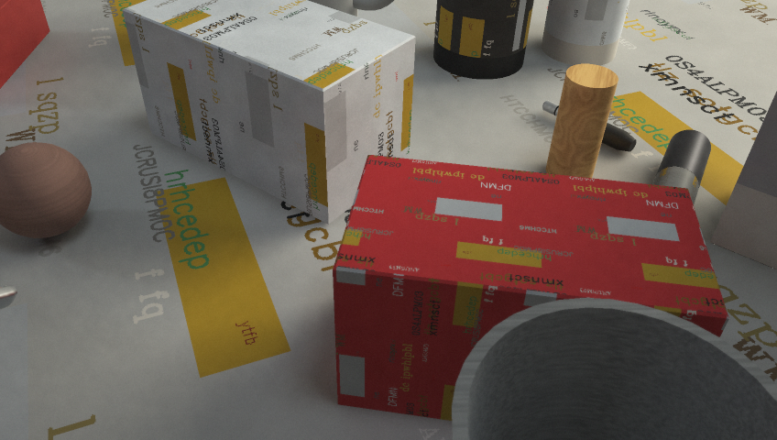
Measured point to point, the cylinder at (x=581, y=120) and pixel (x=534, y=77) are 5 inches apart.
The box at (x=276, y=92) lies at roughly 12 inches from the camera.
The range from the camera to the cylinder at (x=581, y=120) is 13 inches.
Of the two, pixel (x=345, y=234) and the ball at (x=42, y=190), the farther is the ball at (x=42, y=190).
